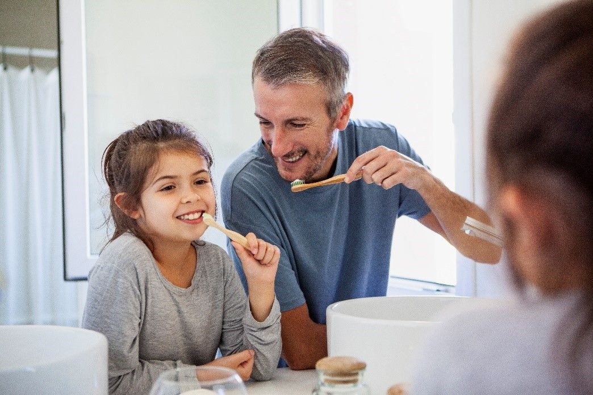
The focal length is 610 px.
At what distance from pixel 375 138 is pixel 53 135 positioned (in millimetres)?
2168

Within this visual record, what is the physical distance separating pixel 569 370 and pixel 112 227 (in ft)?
5.26

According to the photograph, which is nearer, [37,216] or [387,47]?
[387,47]

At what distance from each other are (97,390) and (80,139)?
61.8 inches

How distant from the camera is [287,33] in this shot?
4.07 ft

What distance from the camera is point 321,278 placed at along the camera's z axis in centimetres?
120

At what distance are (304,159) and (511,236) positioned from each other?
897mm

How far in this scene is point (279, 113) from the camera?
118 centimetres

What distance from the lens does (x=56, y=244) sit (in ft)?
10.2

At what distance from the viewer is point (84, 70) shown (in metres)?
2.05

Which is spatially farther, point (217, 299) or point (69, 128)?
point (69, 128)

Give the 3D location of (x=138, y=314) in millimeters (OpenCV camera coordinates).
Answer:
(-228, 169, 885)

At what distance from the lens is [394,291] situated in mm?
1902

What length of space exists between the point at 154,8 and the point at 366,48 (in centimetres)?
82

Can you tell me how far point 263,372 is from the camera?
92 centimetres

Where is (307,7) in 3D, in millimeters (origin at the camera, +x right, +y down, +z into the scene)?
(39, -704, 2260)

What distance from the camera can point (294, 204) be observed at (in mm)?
1220

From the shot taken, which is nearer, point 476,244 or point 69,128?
point 476,244

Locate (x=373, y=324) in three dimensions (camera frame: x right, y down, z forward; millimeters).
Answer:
(88, 146, 702)

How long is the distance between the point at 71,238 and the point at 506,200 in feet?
6.34

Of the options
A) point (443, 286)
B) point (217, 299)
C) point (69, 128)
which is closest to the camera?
point (217, 299)

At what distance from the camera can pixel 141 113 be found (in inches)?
87.6

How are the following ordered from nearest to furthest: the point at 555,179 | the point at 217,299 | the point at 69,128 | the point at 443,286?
the point at 555,179, the point at 217,299, the point at 443,286, the point at 69,128
